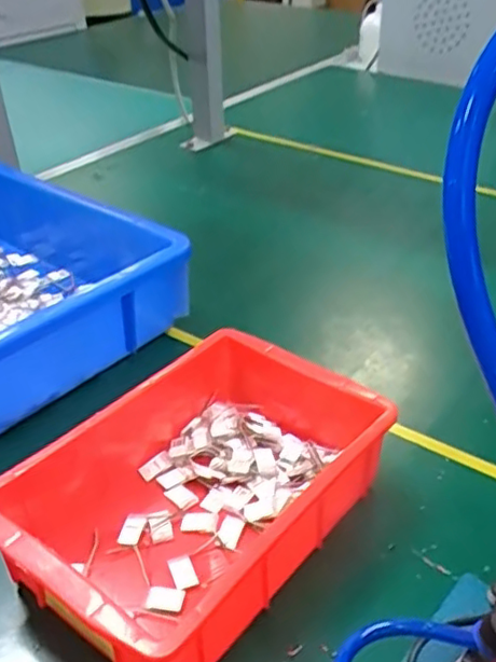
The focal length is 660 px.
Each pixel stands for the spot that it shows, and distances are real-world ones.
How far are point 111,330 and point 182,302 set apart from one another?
6.9cm

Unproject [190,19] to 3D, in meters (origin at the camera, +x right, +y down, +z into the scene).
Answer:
(-0.060, -0.327, 0.718)

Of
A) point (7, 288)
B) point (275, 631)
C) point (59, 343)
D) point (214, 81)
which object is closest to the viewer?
point (275, 631)

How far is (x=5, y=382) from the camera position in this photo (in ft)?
1.32

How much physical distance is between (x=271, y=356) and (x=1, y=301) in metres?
0.23

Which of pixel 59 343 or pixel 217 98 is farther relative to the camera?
pixel 217 98

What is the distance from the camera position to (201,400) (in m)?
0.42

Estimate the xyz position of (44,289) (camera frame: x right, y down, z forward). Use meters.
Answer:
(-0.169, -0.034, 0.558)

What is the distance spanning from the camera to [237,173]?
2.717ft

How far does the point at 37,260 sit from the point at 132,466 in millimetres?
263

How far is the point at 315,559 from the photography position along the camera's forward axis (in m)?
0.35

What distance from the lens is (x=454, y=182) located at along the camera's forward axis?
0.16 meters

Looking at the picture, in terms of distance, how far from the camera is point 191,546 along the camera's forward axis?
355mm

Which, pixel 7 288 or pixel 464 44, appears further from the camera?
pixel 464 44

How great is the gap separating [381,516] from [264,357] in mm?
120

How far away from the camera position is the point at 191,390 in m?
0.41

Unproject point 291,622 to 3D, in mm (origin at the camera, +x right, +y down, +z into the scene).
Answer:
(22, 147, 323)

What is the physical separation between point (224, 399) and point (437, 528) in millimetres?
155

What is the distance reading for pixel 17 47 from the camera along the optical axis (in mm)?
973

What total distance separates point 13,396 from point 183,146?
468 millimetres

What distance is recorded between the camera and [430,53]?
950 millimetres

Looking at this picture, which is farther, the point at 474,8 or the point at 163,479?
the point at 474,8

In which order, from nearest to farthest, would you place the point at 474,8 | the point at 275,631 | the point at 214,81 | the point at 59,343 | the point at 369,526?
the point at 275,631 < the point at 369,526 < the point at 59,343 < the point at 214,81 < the point at 474,8
